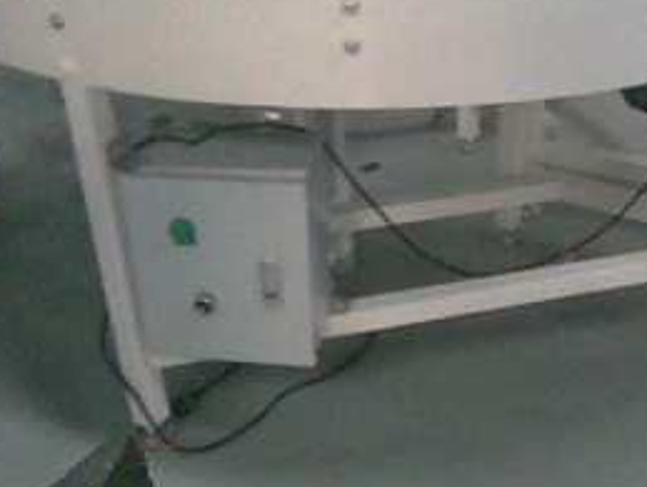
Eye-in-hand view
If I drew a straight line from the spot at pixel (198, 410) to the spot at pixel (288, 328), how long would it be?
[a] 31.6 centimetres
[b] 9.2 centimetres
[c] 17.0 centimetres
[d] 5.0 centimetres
a

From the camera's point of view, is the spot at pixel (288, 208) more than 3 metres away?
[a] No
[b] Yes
a

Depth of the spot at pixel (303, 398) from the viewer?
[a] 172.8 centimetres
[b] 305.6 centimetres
a

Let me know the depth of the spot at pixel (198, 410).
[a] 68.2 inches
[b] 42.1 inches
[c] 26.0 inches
a

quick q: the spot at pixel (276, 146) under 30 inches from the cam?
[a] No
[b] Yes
a

